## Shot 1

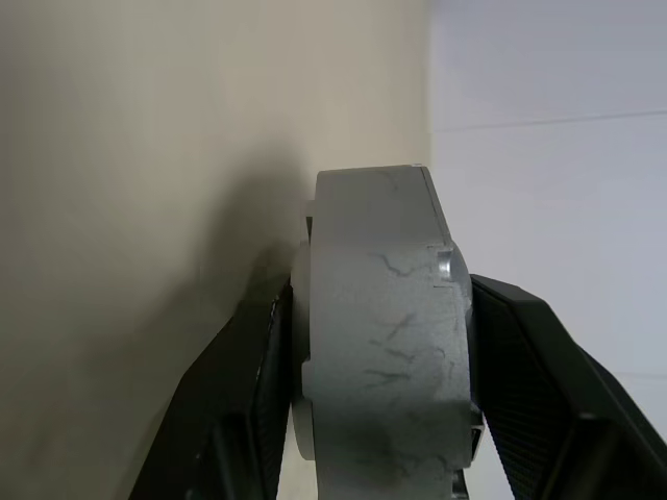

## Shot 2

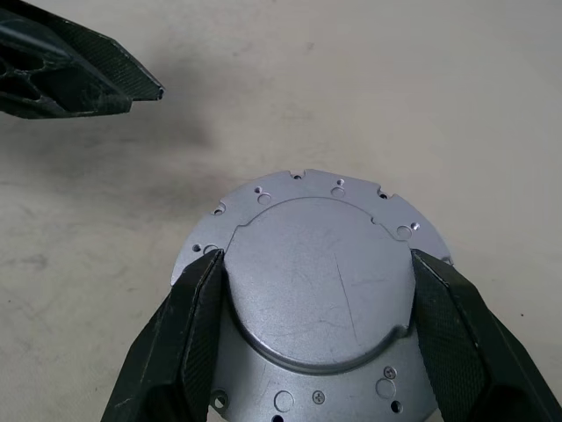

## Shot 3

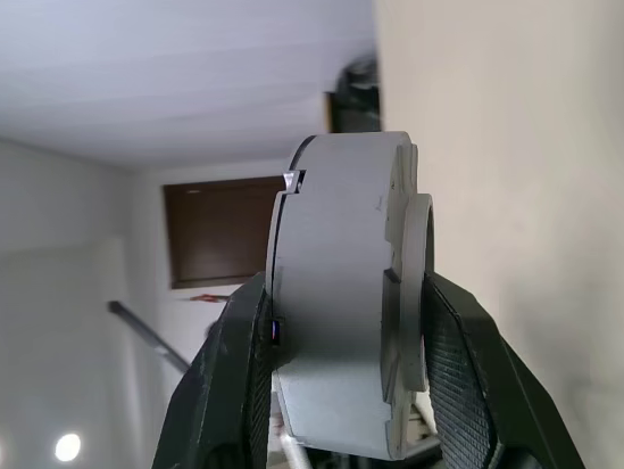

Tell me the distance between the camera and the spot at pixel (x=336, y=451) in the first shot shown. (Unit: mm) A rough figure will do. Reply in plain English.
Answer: From the lens, the spot at pixel (x=336, y=451) in the first shot shown is about 72 millimeters away.
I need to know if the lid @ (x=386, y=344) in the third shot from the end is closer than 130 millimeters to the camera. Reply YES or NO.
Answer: YES
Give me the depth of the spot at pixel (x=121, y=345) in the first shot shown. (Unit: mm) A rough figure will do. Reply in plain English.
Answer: Looking through the camera, the spot at pixel (x=121, y=345) in the first shot shown is about 74 millimeters away.
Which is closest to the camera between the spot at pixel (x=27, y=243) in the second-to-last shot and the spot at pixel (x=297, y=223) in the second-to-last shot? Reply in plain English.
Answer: Of the two, the spot at pixel (x=27, y=243) in the second-to-last shot and the spot at pixel (x=297, y=223) in the second-to-last shot, the one nearest the camera is the spot at pixel (x=297, y=223) in the second-to-last shot.
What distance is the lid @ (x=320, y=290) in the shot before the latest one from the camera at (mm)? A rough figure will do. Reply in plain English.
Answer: From where the picture was taken, the lid @ (x=320, y=290) in the shot before the latest one is about 92 millimeters away.
